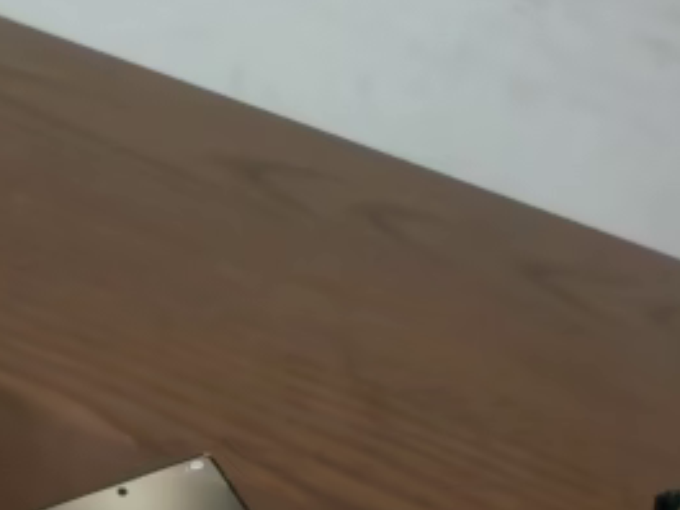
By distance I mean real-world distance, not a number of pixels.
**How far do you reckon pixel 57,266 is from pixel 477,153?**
~0.352 m

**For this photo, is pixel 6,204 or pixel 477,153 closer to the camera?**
Pixel 6,204

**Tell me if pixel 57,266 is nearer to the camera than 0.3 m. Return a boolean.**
False

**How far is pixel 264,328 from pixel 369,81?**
~0.263 m

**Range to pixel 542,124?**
~0.620 m

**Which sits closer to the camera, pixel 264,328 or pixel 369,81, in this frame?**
Pixel 264,328

